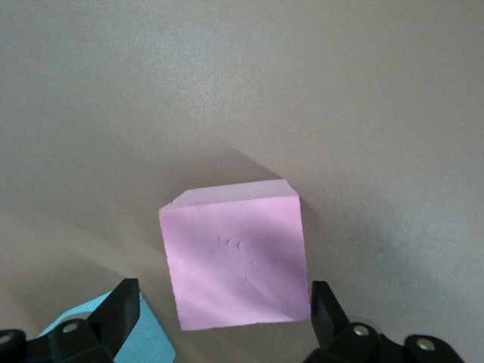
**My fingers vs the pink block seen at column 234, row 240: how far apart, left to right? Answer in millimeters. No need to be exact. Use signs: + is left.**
-6

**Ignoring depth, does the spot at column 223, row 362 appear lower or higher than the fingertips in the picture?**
lower

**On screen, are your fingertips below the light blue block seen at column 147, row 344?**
no

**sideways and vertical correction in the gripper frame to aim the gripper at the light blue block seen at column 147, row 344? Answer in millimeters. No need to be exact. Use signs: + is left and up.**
(+53, -43)

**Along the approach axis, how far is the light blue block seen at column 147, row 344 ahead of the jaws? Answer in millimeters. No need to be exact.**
20

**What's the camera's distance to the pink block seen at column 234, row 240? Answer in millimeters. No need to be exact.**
133

